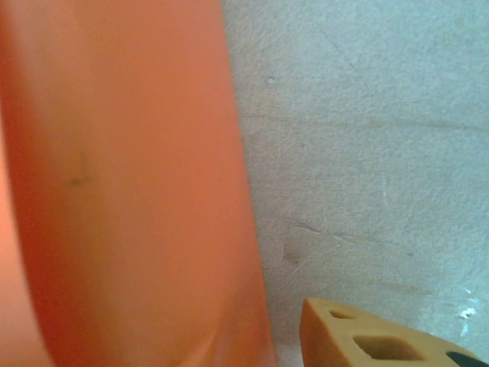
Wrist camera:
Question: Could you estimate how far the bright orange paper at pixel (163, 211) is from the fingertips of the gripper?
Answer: 4.6 cm

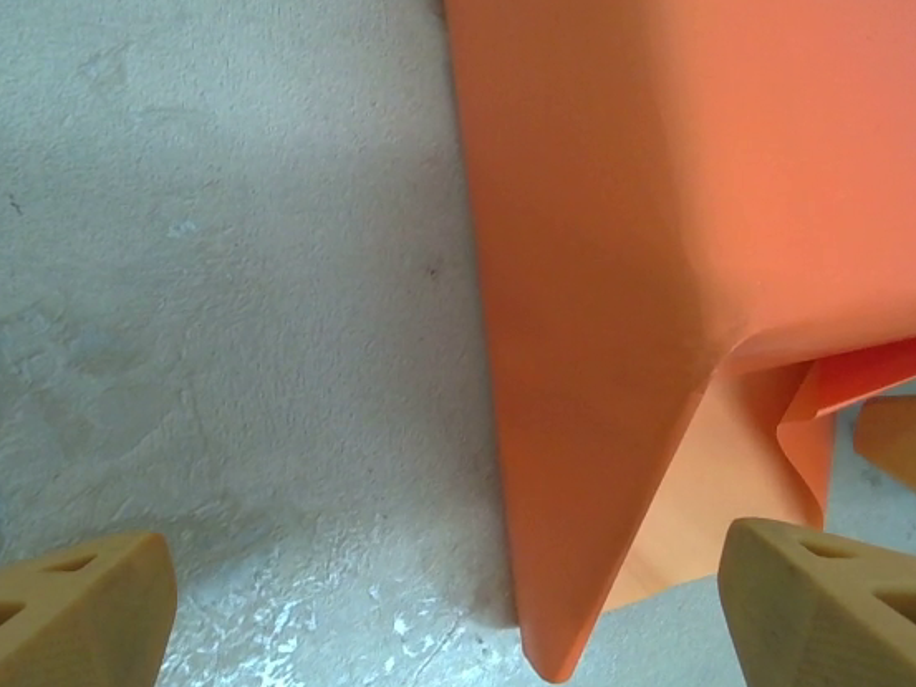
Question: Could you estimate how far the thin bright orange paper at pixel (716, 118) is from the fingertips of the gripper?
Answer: 7.6 cm

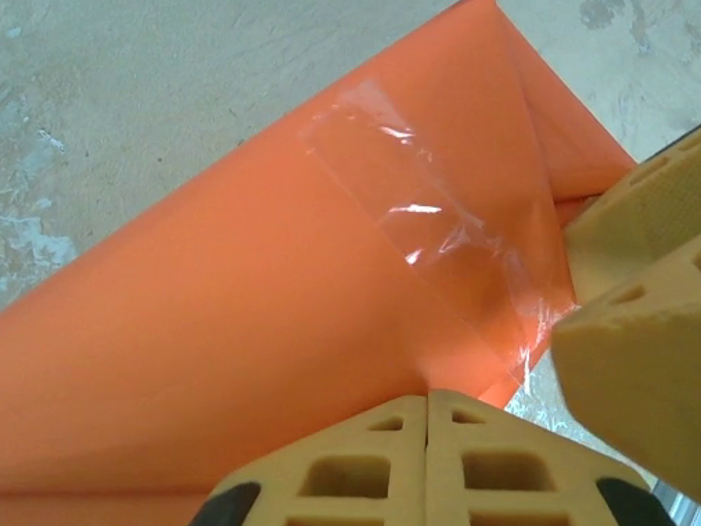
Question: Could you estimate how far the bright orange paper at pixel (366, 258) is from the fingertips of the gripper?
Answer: 2.9 cm

